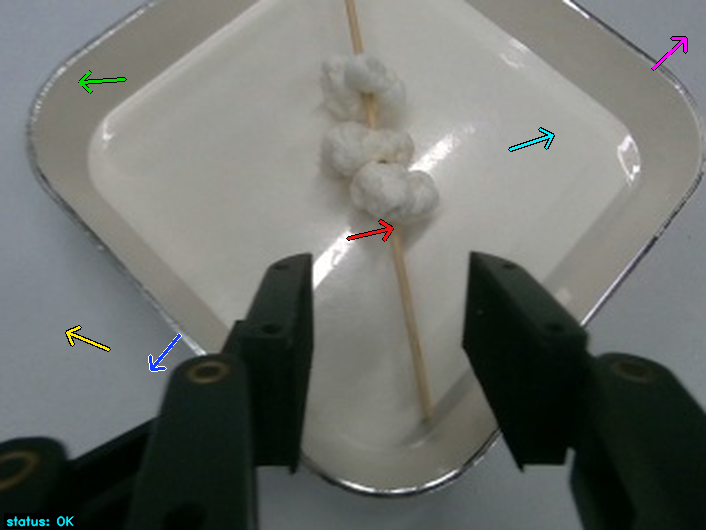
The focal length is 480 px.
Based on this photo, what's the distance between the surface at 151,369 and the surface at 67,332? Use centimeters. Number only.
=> 2.6
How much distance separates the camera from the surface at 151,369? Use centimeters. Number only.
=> 12.6
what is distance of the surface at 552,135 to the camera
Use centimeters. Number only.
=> 15.4
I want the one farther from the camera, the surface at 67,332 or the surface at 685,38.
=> surface at 685,38
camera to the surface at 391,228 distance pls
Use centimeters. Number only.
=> 14.0
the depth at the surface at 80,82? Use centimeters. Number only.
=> 13.3
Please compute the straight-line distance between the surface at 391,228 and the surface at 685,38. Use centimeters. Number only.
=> 13.2
